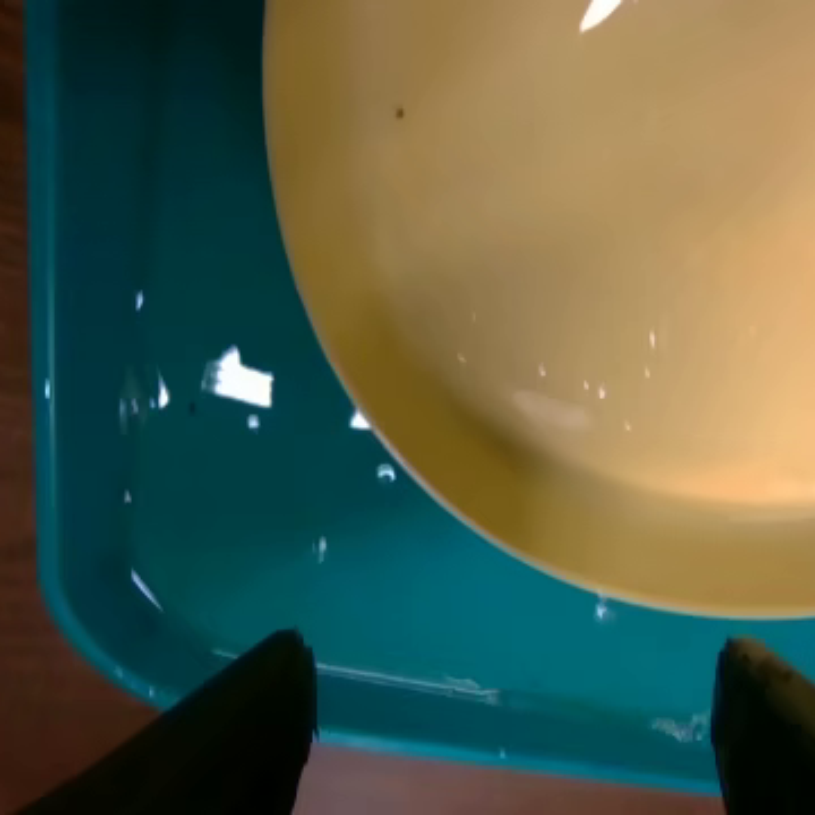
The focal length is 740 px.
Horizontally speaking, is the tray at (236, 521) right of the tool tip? no
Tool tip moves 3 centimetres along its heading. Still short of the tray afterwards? yes
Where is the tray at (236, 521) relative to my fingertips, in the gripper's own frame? 6.2 centimetres to the left; 2.4 centimetres down; 6.8 centimetres forward
